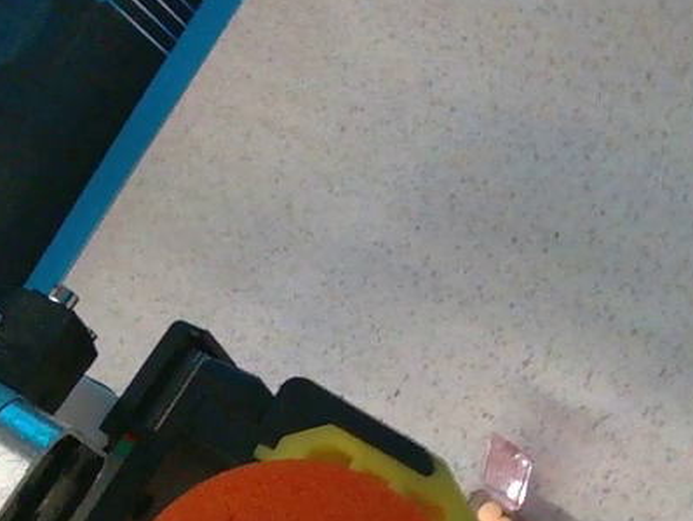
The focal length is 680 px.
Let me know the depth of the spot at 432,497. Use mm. 145
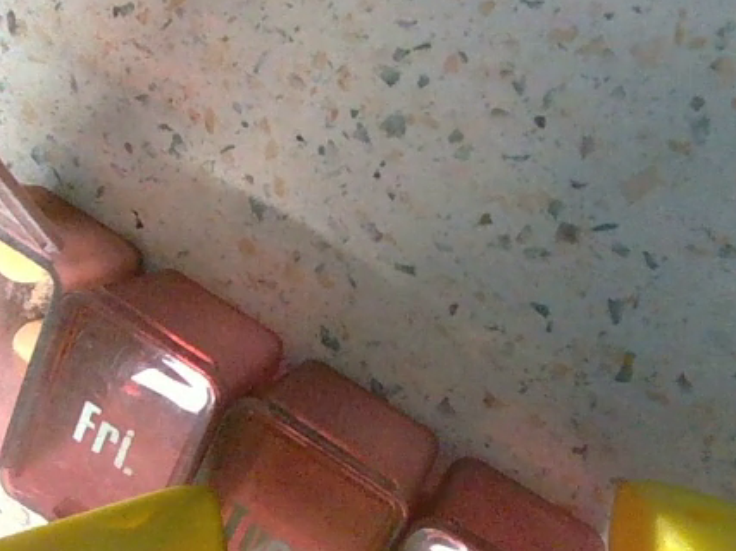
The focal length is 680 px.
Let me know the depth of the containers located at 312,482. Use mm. 90
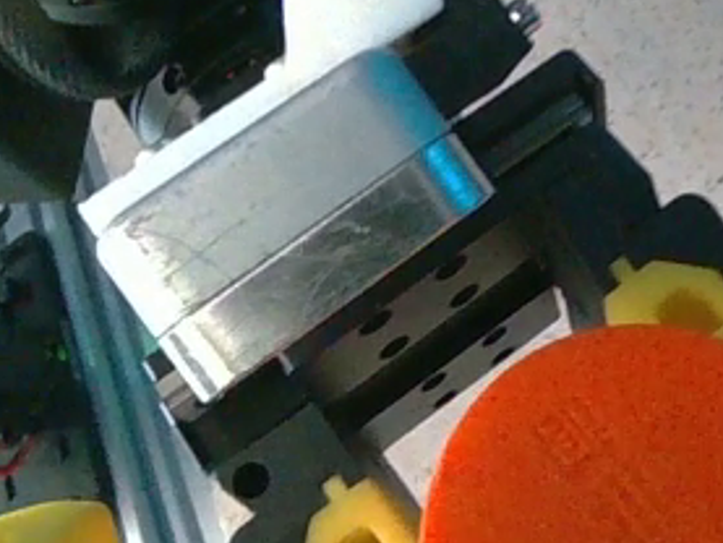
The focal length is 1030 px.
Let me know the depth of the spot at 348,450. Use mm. 176
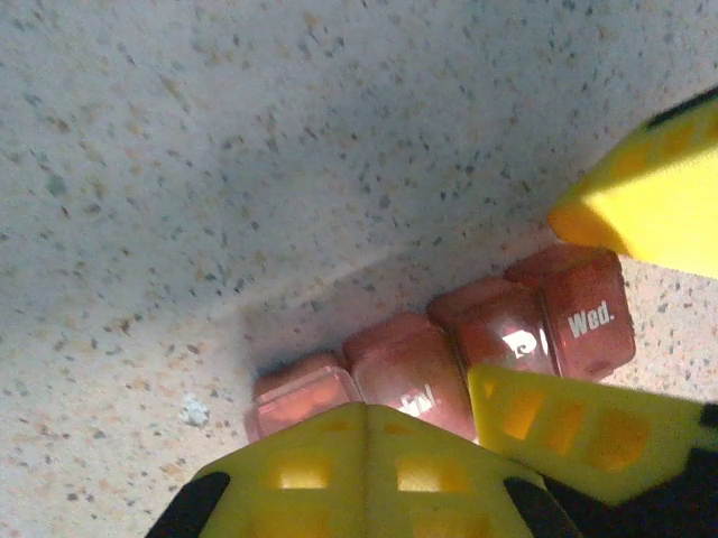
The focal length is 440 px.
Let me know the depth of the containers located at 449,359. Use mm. 120
